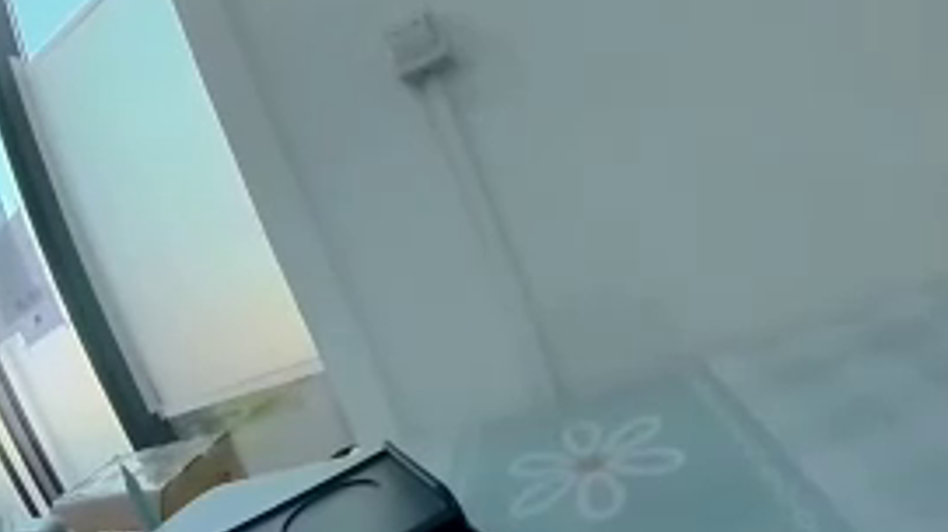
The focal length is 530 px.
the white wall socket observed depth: 0.733 m.
